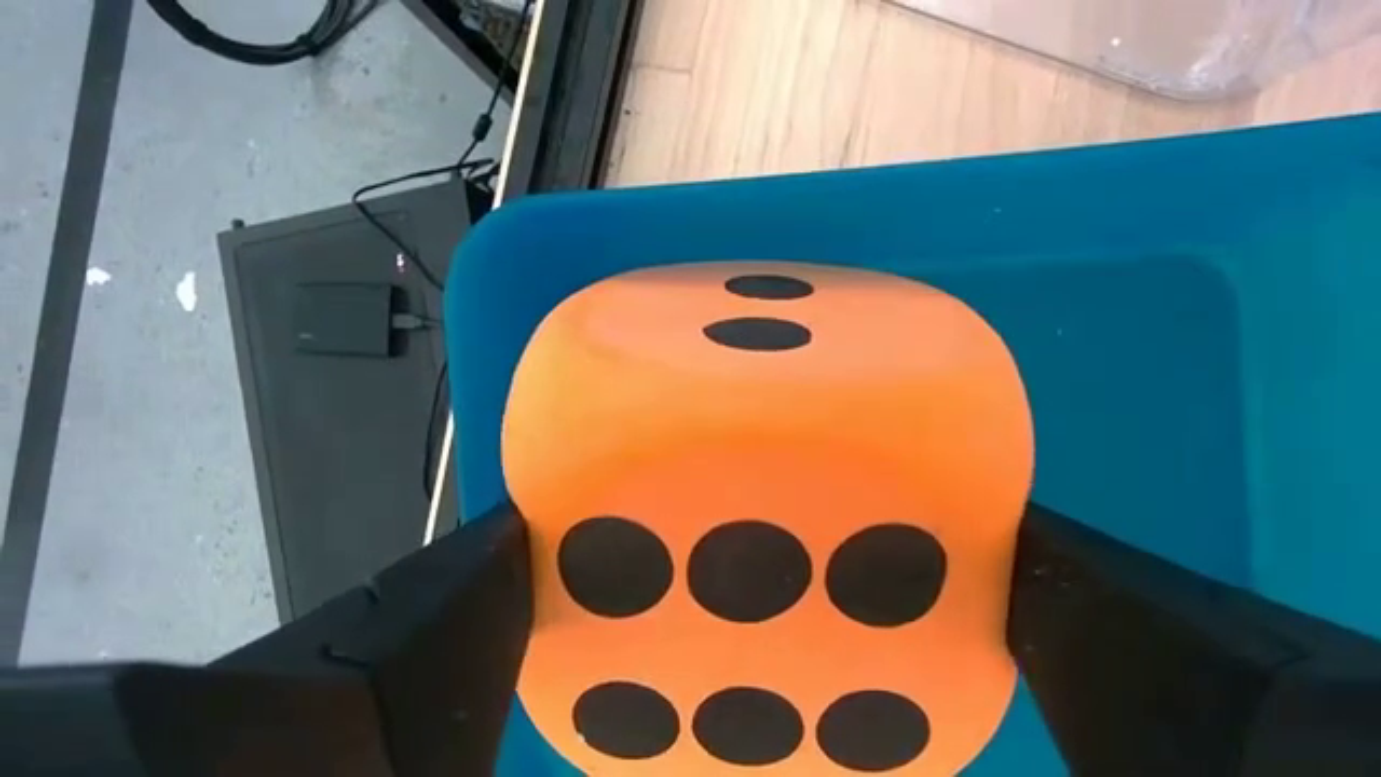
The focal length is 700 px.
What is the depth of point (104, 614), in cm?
120.5
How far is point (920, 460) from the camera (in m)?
0.084
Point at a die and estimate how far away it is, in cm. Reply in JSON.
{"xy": [769, 445], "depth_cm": 8.5}
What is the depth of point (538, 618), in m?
0.094
